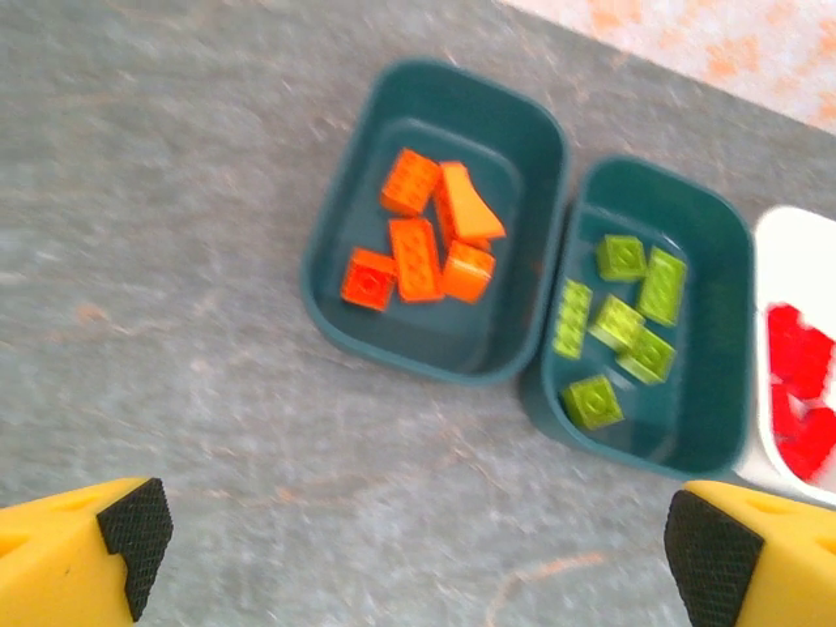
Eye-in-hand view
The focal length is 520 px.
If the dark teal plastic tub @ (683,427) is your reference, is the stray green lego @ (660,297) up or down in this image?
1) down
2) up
2
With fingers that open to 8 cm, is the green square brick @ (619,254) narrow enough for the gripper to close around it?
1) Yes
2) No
1
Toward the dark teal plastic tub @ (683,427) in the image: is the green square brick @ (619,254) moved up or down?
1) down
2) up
1
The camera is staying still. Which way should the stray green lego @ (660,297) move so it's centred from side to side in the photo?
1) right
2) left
2
